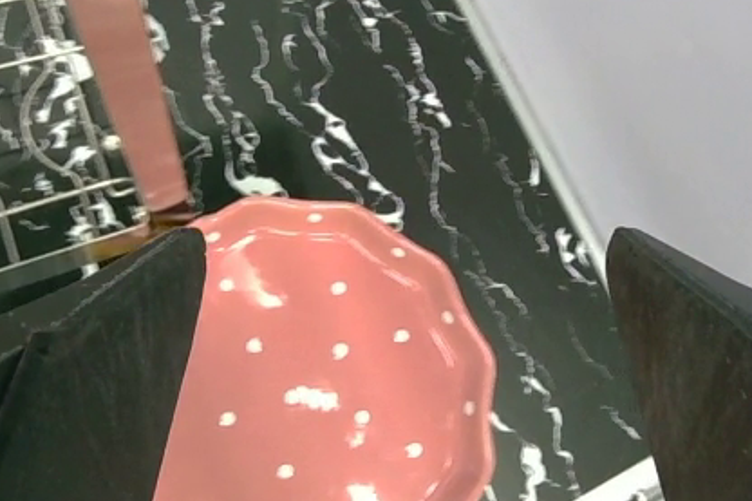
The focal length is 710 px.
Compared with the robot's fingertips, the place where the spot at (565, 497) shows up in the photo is lower.
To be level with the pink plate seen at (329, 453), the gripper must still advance 0.026 metres.
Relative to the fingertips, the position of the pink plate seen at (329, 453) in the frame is lower.
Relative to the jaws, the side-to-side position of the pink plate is 0.037 metres to the left.
